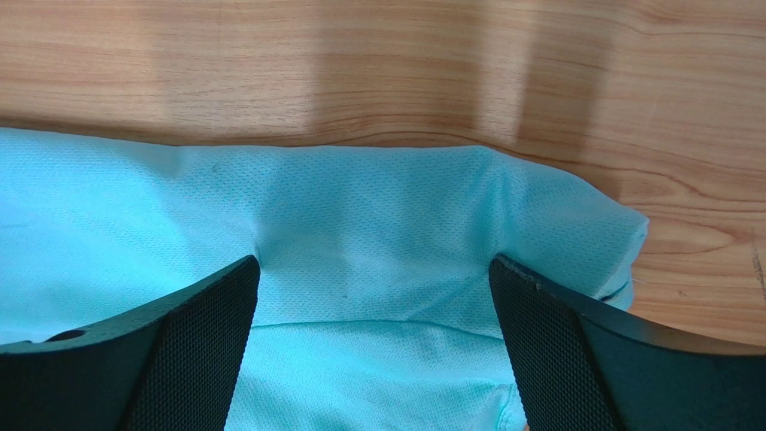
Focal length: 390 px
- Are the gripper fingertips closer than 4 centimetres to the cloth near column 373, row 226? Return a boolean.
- True
